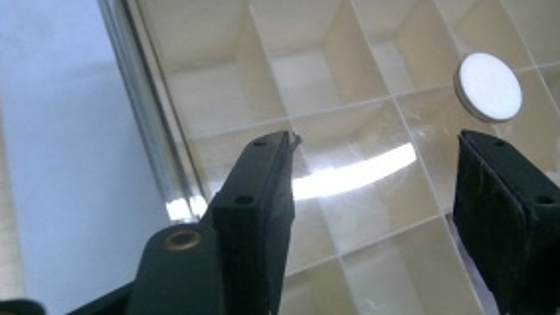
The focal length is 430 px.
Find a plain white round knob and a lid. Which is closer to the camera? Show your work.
Plain white round knob: pixel (487, 84), depth ≈ 20.1 cm
Lid: pixel (297, 24), depth ≈ 24.2 cm
Comparison: 20.1 < 24.2
Closer to the camera: plain white round knob
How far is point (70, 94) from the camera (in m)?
0.209
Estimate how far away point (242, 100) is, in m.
0.240
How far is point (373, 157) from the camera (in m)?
0.246
